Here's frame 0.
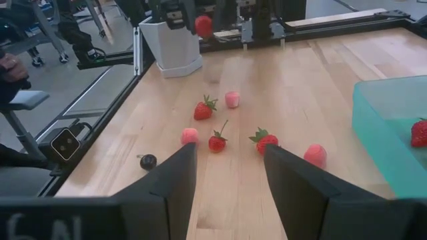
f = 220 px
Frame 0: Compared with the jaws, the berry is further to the right in the image.
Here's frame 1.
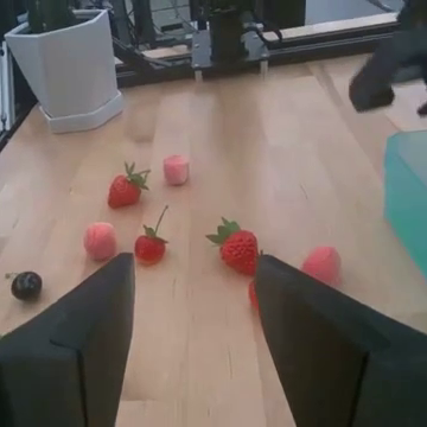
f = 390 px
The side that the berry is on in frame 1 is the left.
